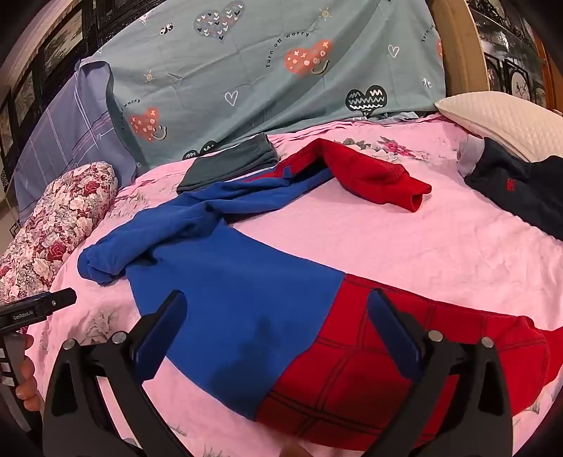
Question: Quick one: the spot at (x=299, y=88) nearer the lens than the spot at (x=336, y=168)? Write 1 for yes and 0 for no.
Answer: 0

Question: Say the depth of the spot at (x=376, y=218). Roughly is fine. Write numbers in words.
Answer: Twenty-four centimetres.

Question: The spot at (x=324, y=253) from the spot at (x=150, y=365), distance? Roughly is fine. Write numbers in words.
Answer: Nineteen centimetres.

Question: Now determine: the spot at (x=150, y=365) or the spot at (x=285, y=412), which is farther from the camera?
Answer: The spot at (x=285, y=412).

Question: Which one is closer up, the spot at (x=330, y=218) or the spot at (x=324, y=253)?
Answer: The spot at (x=324, y=253).

